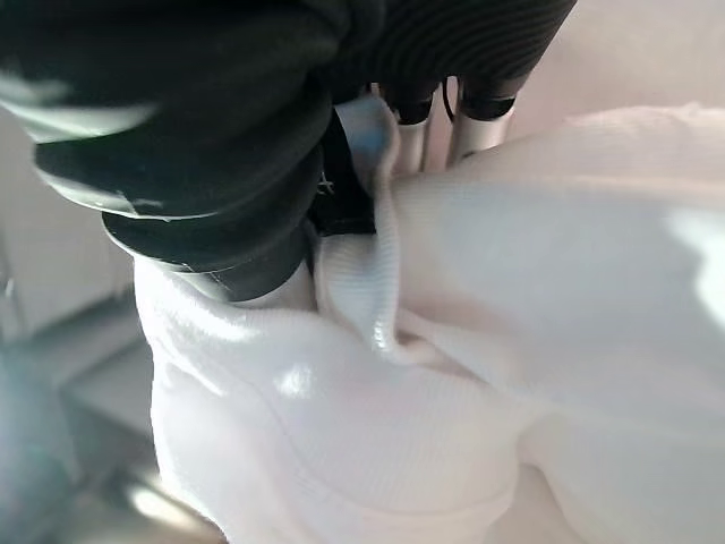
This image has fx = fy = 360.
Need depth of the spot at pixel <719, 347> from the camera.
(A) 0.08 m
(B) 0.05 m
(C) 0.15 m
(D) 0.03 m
A
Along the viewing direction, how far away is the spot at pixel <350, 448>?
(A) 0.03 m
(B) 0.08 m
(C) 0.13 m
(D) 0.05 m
B
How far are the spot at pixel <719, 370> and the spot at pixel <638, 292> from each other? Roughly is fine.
0.03 m
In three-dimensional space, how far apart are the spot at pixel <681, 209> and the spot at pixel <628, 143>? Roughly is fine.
0.02 m
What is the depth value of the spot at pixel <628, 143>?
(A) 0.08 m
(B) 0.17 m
A
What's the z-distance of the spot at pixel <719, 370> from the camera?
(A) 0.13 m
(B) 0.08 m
B
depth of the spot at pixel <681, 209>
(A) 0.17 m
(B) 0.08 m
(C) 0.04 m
B
